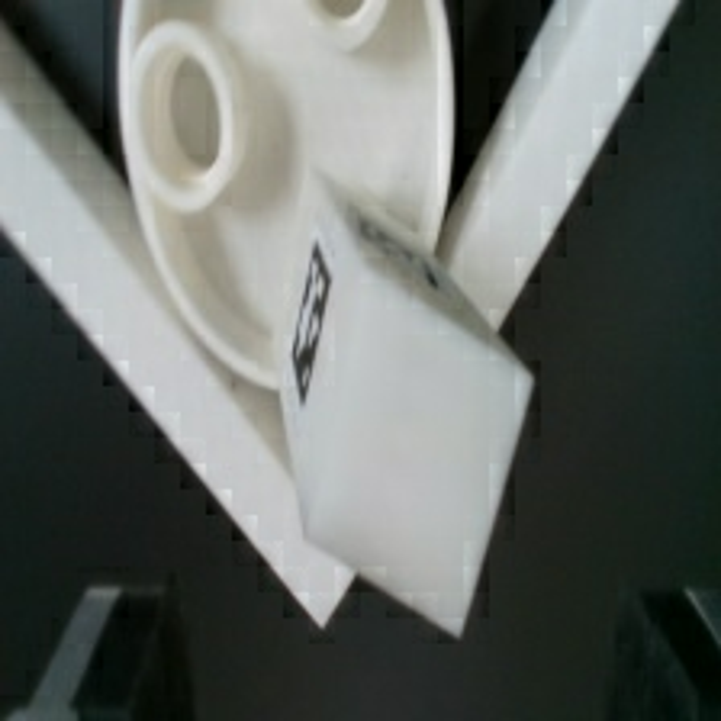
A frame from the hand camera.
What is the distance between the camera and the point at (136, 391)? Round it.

Roughly 17 cm.

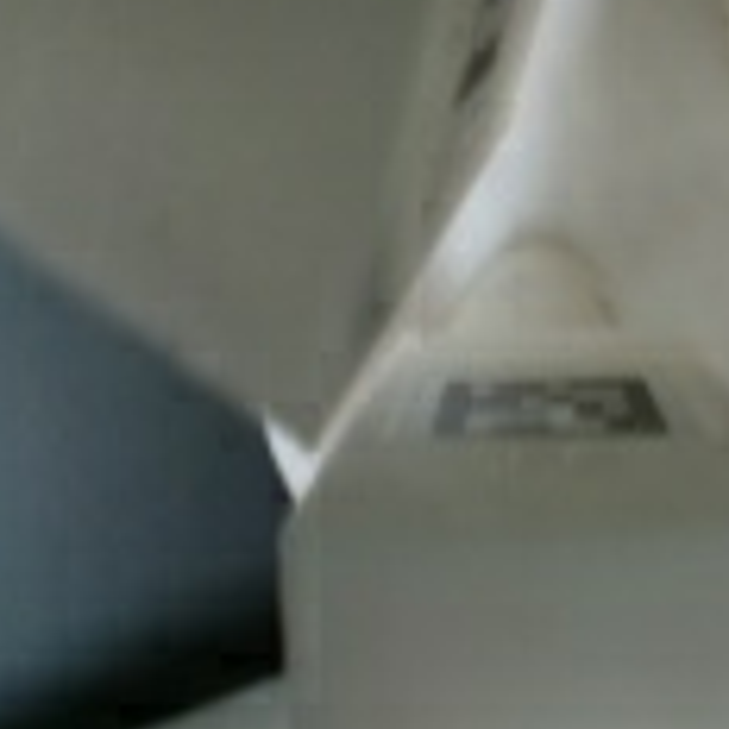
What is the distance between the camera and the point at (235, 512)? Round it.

Roughly 17 cm.

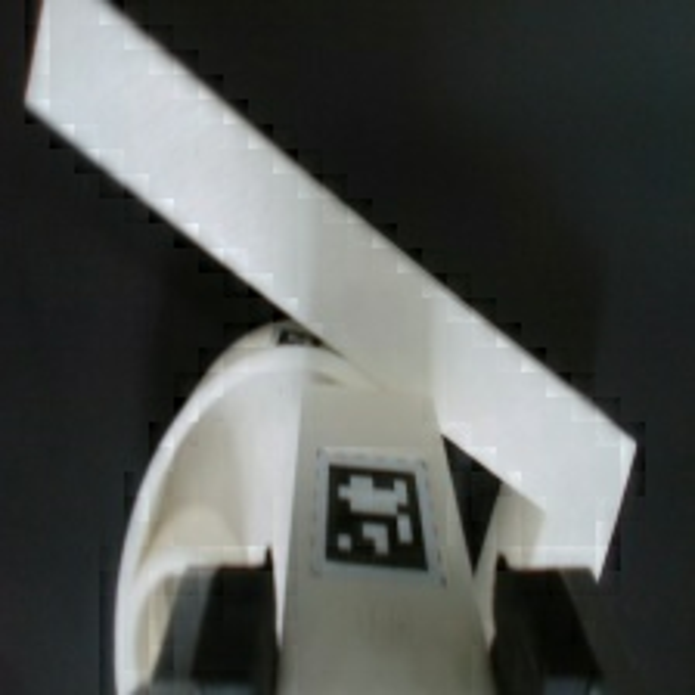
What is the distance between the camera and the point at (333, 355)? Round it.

Roughly 14 cm.

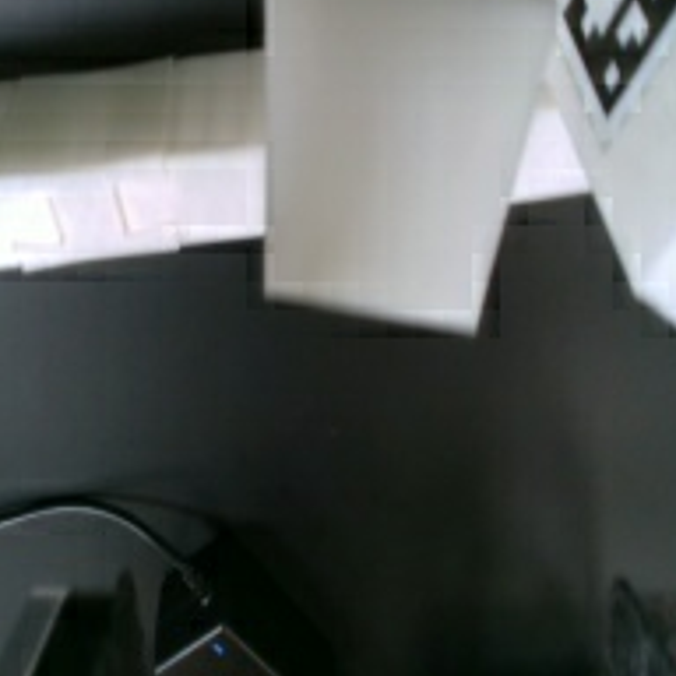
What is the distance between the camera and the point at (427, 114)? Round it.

Roughly 8 cm.

